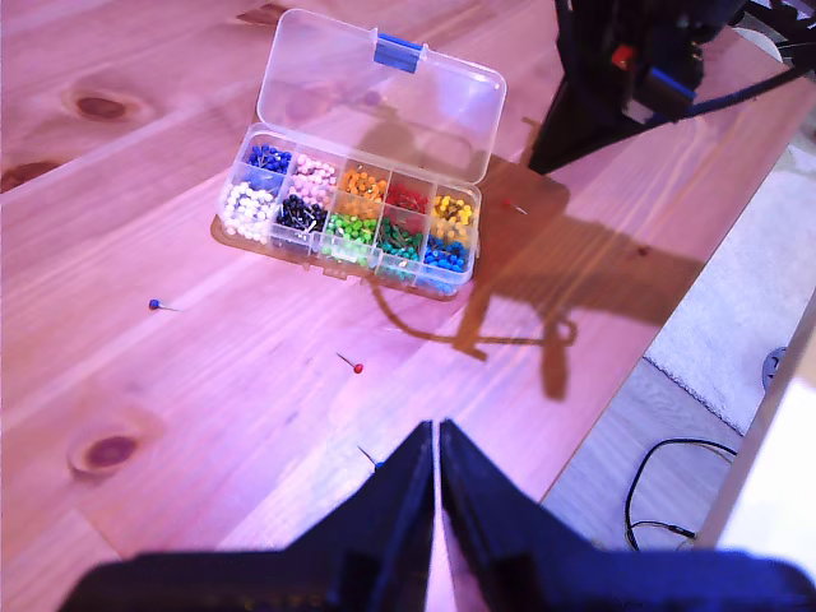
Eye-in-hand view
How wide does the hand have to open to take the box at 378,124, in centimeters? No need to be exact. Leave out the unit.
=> 12
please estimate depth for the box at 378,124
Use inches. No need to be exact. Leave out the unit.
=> 14
